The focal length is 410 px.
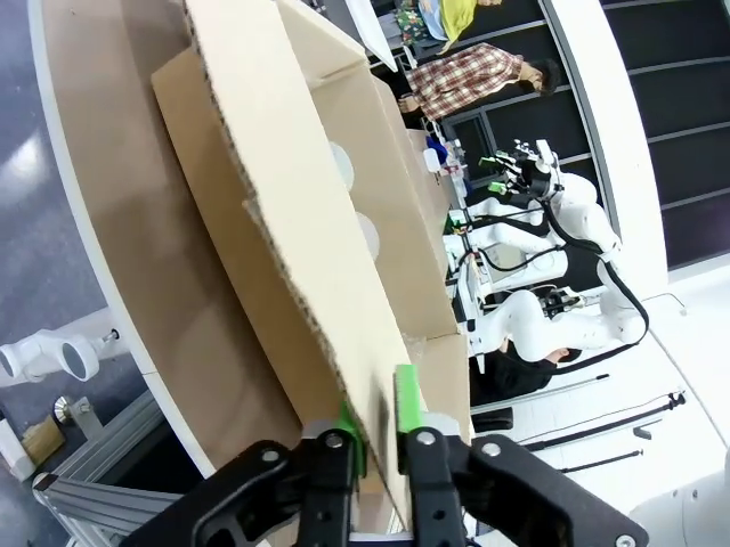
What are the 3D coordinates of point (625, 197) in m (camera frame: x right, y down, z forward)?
(3.138, -0.986, 4.226)

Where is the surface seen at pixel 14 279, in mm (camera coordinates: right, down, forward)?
(-963, 0, 847)

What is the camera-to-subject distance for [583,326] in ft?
3.712

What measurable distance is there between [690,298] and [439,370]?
526.4cm

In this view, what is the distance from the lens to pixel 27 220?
911mm

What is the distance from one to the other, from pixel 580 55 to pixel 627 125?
98.4 centimetres

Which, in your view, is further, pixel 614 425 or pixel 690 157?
pixel 690 157

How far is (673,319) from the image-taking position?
3815 mm

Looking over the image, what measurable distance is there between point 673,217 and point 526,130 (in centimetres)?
221.3

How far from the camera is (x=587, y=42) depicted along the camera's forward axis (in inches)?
141.77

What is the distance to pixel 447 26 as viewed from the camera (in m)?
2.647

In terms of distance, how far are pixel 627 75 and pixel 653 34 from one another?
0.671 meters

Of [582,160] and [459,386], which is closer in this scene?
[459,386]

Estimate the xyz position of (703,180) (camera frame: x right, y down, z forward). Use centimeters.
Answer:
(423.0, -123.9, 382.2)

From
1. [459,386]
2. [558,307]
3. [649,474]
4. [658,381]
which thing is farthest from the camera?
[658,381]

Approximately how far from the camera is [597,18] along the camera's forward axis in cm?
343.6

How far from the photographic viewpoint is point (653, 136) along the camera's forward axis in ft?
12.551

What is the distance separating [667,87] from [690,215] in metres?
1.654

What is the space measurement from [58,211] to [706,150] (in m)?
5.955

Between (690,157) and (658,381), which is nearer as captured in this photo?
(658,381)

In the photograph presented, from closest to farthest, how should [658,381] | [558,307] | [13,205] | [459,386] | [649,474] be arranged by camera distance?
[459,386]
[13,205]
[558,307]
[649,474]
[658,381]

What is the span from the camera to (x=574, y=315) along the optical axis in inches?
45.26

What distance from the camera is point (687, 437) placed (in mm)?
2461
